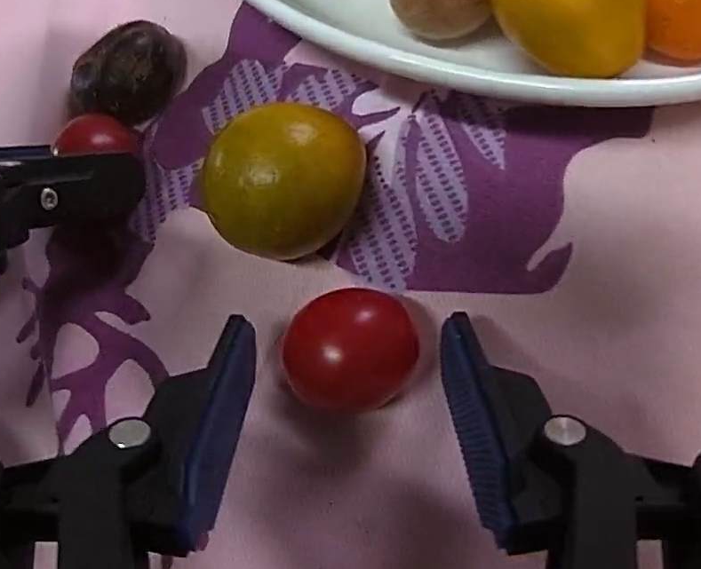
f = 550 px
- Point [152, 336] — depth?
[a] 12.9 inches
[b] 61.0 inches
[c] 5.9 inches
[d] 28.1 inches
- [c] 5.9 inches
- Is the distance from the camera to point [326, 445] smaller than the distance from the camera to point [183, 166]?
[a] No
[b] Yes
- [b] Yes
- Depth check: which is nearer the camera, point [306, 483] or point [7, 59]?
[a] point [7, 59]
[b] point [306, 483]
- [b] point [306, 483]
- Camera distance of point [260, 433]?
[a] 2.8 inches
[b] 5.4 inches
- [b] 5.4 inches
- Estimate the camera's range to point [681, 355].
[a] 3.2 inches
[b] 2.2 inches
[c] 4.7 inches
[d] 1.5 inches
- [c] 4.7 inches
